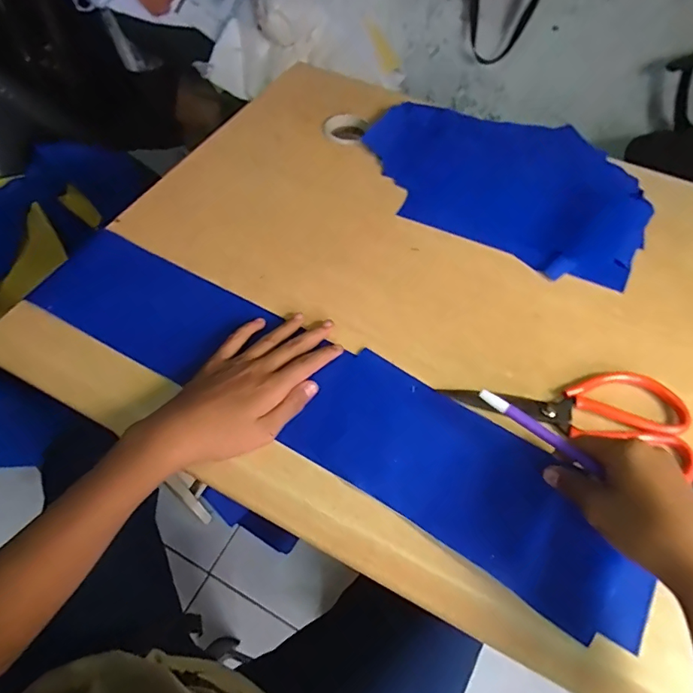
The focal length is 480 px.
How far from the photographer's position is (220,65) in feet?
4.31

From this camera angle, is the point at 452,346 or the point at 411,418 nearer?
the point at 411,418

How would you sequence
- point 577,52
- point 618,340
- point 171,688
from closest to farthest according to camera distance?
point 171,688 < point 618,340 < point 577,52

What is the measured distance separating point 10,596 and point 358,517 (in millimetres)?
252

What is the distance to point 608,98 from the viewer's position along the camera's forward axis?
1346 mm

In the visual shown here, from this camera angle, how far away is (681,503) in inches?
11.38

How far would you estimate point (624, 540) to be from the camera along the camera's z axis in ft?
1.01

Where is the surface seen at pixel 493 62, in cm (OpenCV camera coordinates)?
(42.1, -81.3, 137.5)

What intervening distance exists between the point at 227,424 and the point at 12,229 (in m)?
0.92

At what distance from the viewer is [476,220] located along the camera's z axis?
1.846ft

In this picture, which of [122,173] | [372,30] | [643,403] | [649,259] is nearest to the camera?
[643,403]

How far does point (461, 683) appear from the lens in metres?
0.52

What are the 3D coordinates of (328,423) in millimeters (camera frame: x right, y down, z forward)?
(-16, 66, 410)

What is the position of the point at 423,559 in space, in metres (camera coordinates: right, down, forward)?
(0.058, 0.160, 0.359)

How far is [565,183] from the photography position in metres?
0.59

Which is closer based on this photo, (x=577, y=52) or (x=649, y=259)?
(x=649, y=259)

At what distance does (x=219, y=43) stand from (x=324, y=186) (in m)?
0.98

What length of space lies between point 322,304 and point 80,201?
89.3 cm

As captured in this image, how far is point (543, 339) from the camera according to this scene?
1.542 ft

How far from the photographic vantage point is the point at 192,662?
1.417 ft

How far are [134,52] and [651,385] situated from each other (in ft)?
6.04

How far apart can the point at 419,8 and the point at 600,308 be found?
126.6cm

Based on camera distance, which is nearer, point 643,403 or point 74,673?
point 74,673
